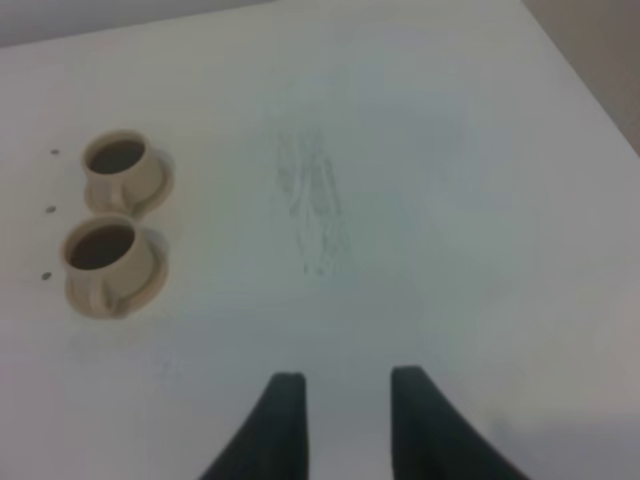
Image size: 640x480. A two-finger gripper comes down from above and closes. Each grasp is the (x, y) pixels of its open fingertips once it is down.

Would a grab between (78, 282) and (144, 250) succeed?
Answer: No

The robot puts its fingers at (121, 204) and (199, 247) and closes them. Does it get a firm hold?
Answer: No

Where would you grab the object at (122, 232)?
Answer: [[59, 294], [162, 239]]

